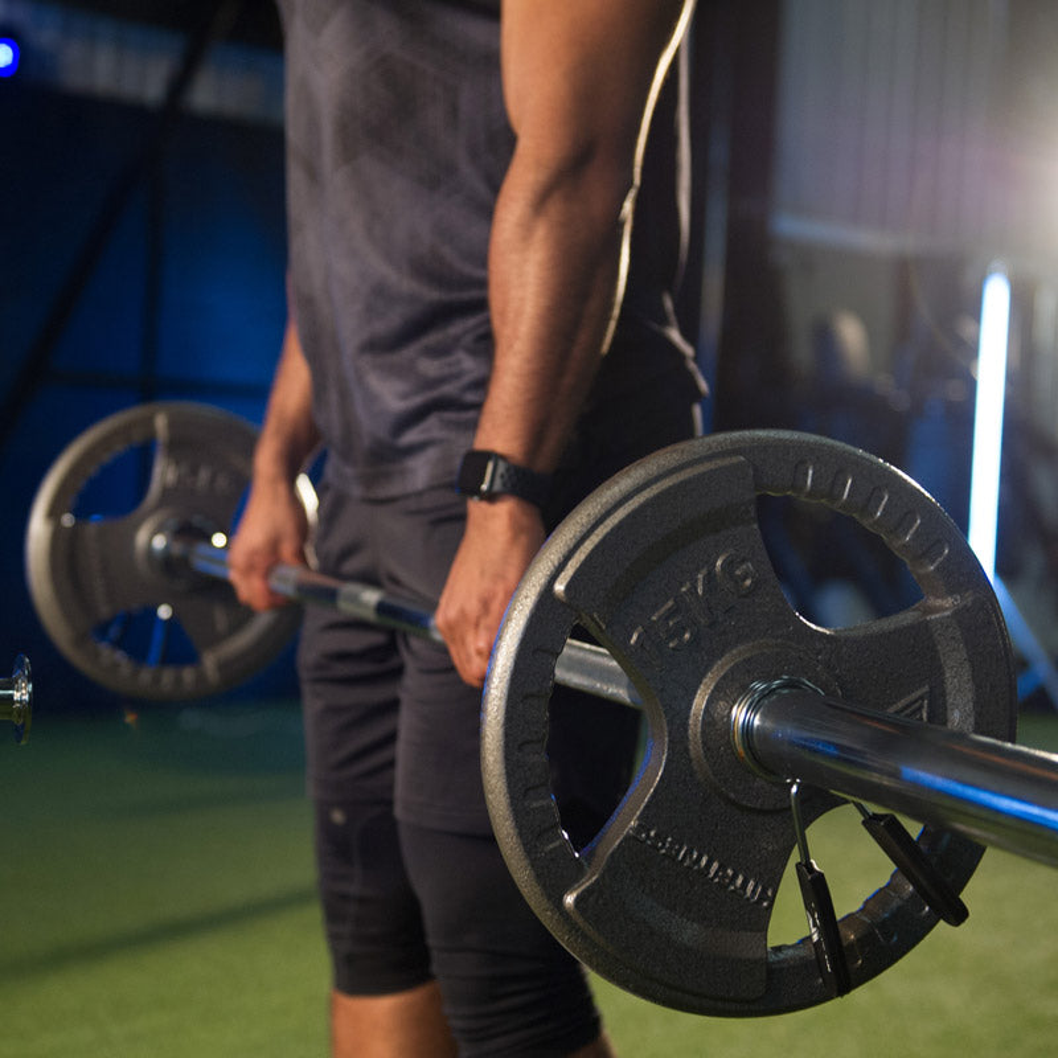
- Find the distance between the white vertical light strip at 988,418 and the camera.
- 4.45 m
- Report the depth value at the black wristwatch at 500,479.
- 1.47 m
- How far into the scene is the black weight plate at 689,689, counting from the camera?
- 1.31 m
